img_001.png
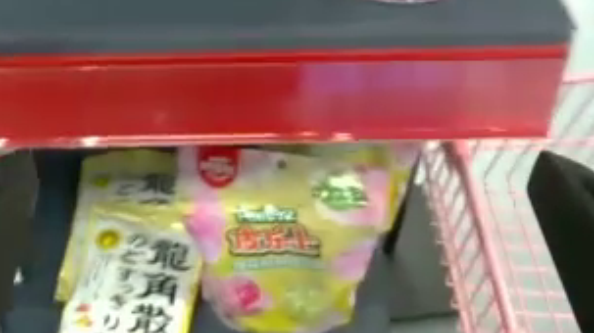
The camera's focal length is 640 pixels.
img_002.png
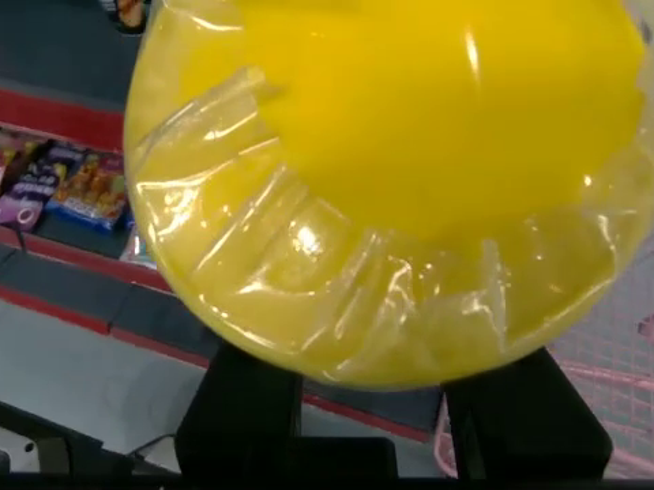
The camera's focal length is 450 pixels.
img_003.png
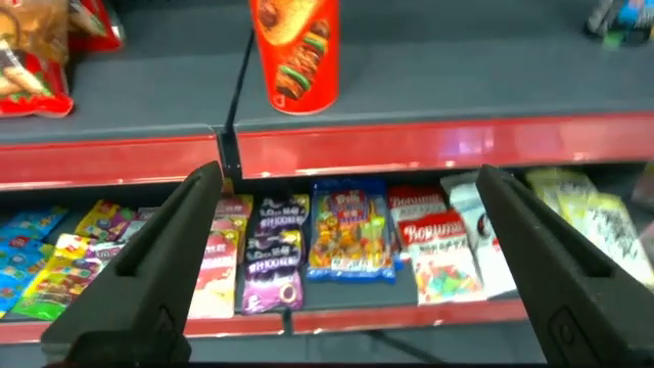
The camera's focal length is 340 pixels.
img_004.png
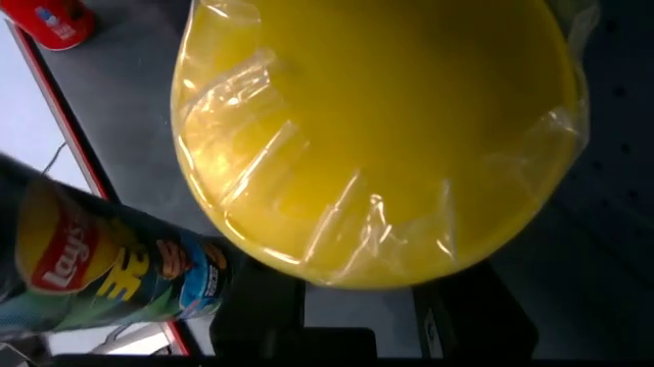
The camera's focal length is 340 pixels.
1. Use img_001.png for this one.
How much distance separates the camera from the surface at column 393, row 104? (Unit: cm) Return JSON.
{"value_cm": 28.0}
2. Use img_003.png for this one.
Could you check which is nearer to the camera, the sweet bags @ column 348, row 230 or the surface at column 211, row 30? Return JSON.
{"value": "surface at column 211, row 30"}
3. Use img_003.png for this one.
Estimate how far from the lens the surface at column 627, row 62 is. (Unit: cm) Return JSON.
{"value_cm": 33.1}
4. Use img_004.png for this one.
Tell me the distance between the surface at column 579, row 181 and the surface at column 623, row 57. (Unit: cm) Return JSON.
{"value_cm": 9.4}
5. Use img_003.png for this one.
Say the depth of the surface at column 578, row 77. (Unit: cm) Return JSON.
{"value_cm": 31.6}
